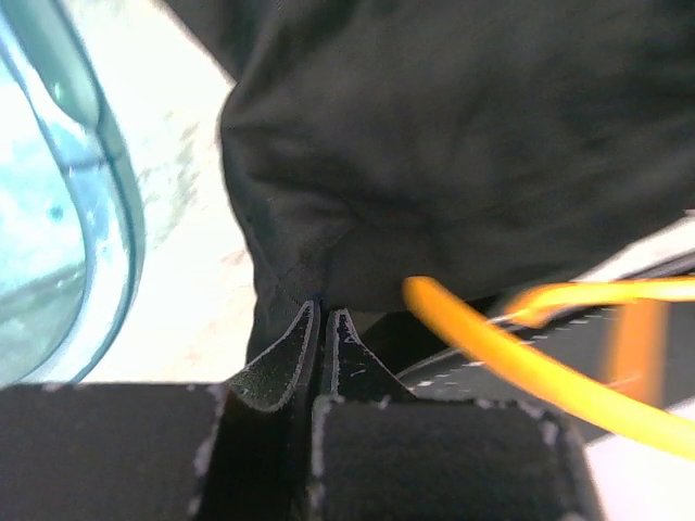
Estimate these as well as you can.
What's the depth of point 615,446 in this frame? A rough figure will do. Don't use digits.
=> Thirty-five centimetres
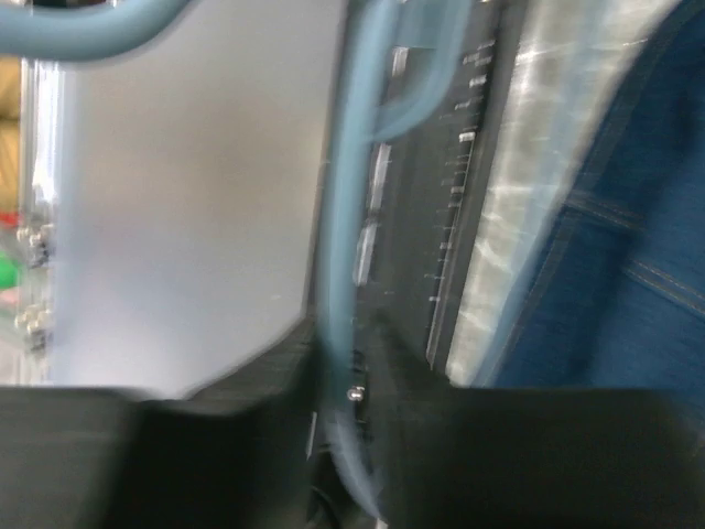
What's the depth of point 420,251 in this frame? A rough figure will do. Don't use digits.
=> Thirty-three centimetres
